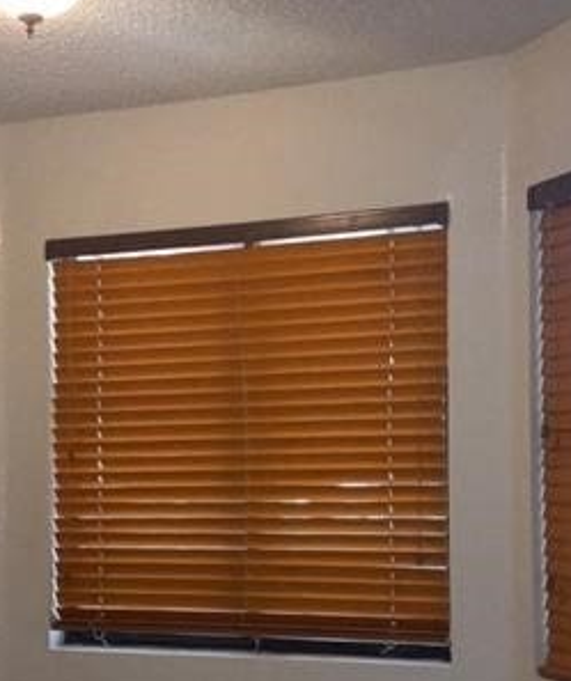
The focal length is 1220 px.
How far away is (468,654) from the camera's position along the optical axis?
327cm

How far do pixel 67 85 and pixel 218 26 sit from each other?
2.09 feet

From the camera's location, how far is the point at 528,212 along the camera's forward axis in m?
3.24

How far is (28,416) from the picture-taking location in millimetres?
3814

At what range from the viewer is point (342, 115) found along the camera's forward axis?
3522 mm

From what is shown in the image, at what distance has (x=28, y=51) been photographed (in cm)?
325

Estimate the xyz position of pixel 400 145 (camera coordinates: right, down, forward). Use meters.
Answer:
(0.32, -0.54, 3.45)

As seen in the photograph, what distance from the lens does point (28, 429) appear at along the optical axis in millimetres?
3812

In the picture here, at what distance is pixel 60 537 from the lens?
12.4 ft

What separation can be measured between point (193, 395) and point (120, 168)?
742mm

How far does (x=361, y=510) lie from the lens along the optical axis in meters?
3.42

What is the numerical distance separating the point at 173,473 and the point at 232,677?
623 millimetres

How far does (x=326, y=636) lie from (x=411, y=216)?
1.21 metres

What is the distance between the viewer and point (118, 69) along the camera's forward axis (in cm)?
340

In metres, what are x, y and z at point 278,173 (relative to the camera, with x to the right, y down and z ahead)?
(-0.02, -0.49, 3.59)

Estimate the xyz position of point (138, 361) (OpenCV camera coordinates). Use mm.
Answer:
(-444, 63, 3696)

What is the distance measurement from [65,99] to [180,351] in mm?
824

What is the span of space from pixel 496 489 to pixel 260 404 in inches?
28.8
